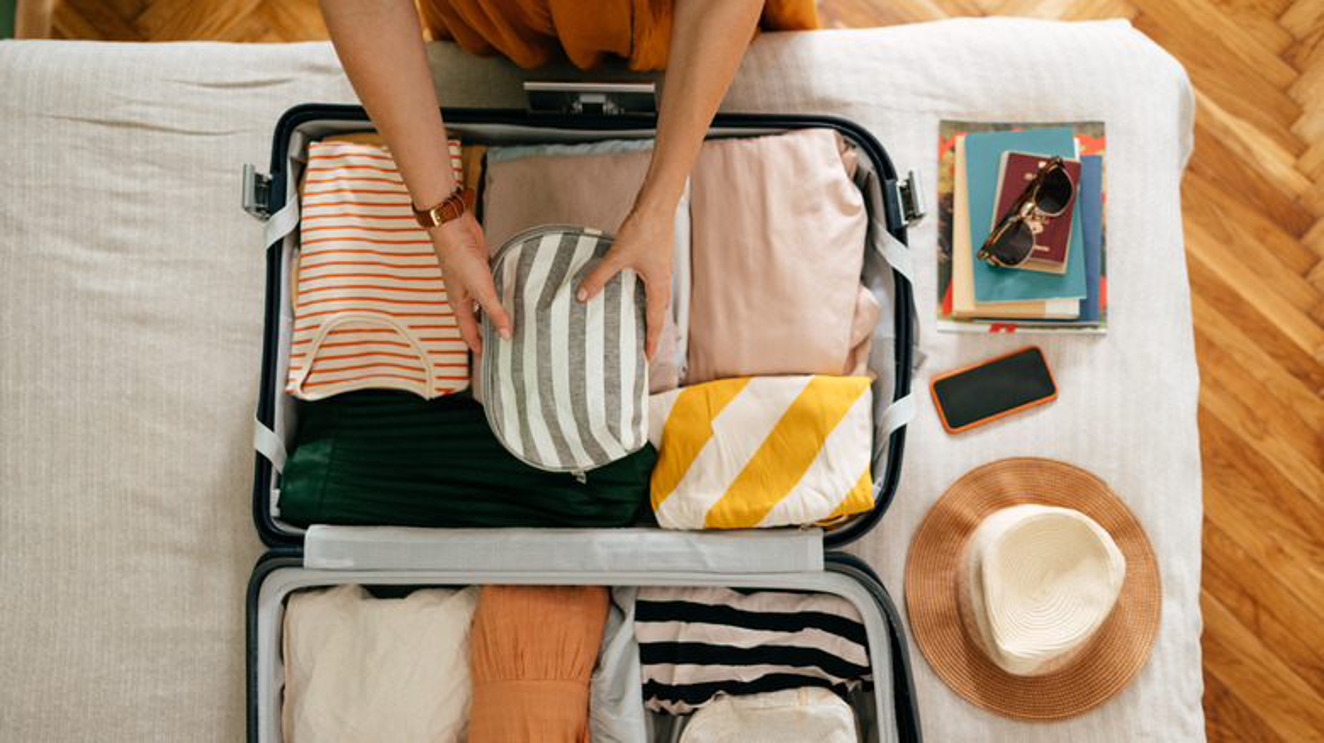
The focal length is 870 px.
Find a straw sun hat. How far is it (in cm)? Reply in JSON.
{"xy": [1034, 591], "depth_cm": 98.3}
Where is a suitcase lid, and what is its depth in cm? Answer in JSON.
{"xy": [596, 124], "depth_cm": 99.3}
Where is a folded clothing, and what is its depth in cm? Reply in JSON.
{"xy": [437, 469], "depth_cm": 96.5}
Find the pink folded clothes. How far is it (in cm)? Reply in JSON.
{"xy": [778, 262], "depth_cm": 96.1}
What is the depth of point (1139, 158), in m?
1.091
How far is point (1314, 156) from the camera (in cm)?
130.4
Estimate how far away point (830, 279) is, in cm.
96.4
